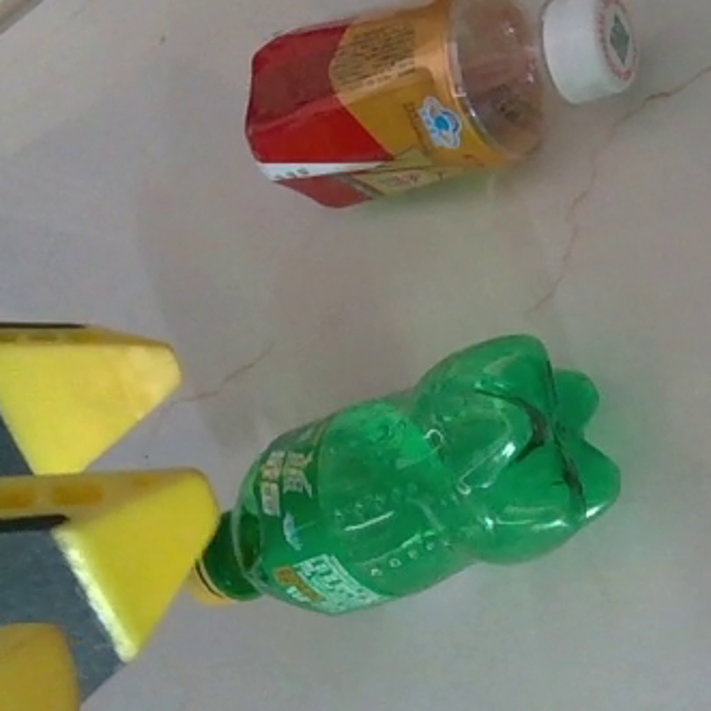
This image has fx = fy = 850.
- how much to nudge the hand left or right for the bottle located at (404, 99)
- Maybe 1.0 inches to the left.
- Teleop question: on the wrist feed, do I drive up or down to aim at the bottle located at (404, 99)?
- Looks like up.
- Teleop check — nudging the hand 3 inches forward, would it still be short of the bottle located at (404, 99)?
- yes
